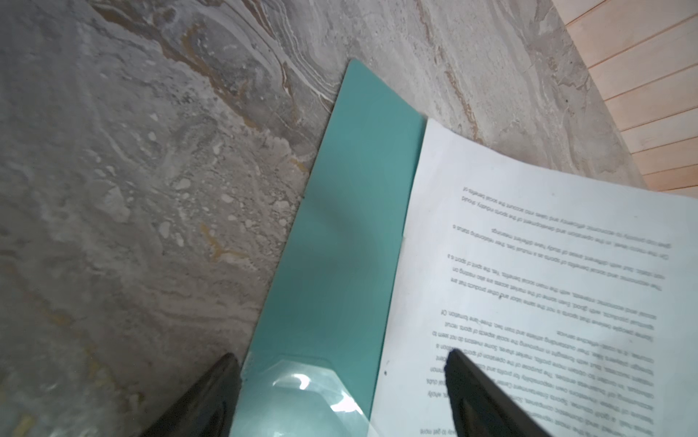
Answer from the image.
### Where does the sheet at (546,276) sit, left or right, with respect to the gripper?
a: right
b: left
a: right

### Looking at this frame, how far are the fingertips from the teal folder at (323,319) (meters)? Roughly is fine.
0.03 meters.

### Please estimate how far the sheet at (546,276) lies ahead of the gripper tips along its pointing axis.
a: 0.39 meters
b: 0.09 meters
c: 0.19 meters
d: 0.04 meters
b: 0.09 meters

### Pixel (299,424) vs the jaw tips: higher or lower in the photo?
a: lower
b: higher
a: lower

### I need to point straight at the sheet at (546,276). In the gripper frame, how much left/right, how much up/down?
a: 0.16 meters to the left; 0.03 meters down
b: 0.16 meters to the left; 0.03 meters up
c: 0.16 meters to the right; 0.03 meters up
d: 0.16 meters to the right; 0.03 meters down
d: 0.16 meters to the right; 0.03 meters down

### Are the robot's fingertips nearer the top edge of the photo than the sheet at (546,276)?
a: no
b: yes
a: no

